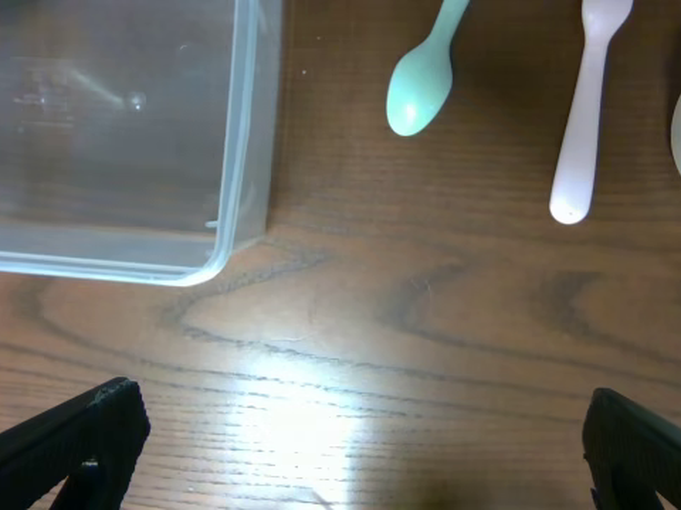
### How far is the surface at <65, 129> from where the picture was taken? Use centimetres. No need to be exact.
29 centimetres

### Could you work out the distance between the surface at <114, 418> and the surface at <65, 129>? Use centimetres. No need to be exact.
26 centimetres

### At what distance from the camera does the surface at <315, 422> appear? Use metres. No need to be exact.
0.29 metres

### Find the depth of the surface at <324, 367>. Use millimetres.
286 millimetres

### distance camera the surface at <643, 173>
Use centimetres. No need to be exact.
25 centimetres

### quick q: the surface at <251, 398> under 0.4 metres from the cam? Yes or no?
Yes

